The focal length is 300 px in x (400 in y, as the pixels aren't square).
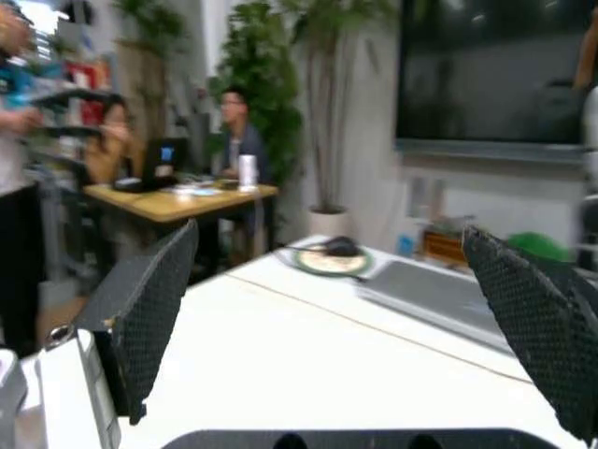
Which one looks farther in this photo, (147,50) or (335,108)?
(147,50)

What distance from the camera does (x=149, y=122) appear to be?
3529 millimetres

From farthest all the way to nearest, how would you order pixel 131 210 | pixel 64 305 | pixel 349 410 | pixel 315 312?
pixel 64 305 → pixel 131 210 → pixel 315 312 → pixel 349 410

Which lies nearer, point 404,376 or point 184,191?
point 404,376

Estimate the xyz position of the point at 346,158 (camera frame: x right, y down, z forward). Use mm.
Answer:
(464, -477, 2827)

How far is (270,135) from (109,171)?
1.29 meters

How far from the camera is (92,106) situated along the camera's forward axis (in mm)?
2515

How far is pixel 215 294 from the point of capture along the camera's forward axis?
667 mm

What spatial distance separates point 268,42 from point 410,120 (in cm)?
133.6

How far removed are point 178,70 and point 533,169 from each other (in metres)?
3.52

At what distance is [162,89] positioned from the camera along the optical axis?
140.25 inches

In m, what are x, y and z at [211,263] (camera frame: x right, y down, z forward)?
(-0.651, 0.210, 2.329)

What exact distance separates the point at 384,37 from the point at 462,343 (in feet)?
7.69

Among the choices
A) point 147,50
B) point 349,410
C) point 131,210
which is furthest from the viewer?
point 147,50

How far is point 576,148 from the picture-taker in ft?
5.64

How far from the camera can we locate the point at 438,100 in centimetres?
213.4

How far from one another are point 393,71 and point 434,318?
2203mm

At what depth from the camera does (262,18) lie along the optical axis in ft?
8.72

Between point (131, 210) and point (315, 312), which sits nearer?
point (315, 312)

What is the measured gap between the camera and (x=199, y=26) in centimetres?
336.6

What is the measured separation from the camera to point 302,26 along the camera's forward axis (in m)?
2.63

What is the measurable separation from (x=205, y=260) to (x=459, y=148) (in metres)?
1.94

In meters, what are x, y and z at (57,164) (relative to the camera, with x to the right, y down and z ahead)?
(-2.239, -0.440, 2.808)
